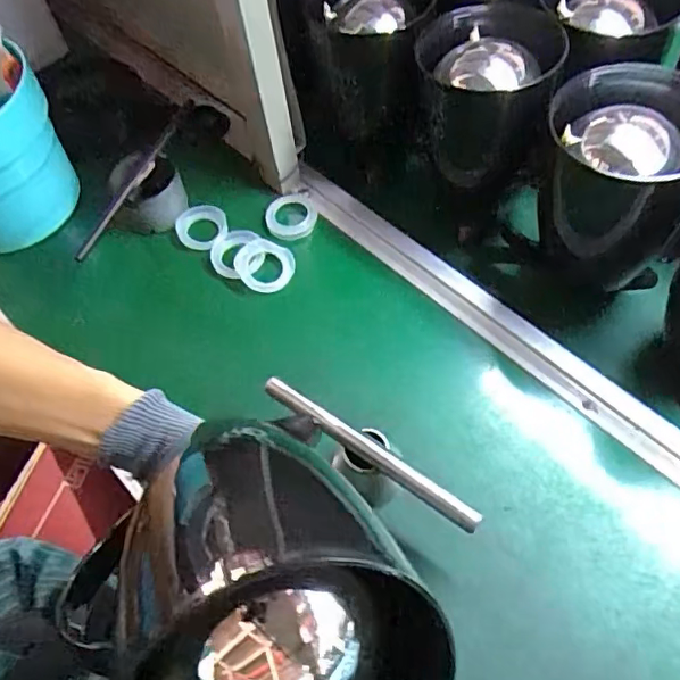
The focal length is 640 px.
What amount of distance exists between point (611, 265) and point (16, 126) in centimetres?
62.4

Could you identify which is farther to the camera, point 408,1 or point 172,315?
point 172,315

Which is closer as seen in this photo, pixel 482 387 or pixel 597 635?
pixel 597 635

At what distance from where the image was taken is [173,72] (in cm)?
83.5

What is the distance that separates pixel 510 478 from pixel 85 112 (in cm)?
65.4

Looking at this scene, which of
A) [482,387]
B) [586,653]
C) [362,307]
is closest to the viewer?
[586,653]

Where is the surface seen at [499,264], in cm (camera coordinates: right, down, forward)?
(17.1, -8.1, 68.1)

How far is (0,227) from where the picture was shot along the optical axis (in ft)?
2.366

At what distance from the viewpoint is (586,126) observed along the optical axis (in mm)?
526

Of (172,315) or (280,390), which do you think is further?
(172,315)

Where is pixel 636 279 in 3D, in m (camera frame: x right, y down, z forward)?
(0.288, -0.059, 0.619)

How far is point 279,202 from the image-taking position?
2.390ft

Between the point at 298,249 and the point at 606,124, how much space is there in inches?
12.91

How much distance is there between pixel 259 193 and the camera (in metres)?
0.751

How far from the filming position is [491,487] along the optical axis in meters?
0.543

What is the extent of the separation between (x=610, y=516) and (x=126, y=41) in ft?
2.731

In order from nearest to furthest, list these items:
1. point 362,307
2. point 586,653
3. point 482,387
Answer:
1. point 586,653
2. point 482,387
3. point 362,307

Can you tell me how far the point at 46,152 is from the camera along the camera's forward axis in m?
0.694

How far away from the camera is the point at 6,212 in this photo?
2.341 ft

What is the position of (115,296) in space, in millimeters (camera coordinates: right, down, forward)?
(-263, -51, 747)

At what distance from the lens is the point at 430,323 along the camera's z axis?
0.632 m

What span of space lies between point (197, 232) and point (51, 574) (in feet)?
1.242

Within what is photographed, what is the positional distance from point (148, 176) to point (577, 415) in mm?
517
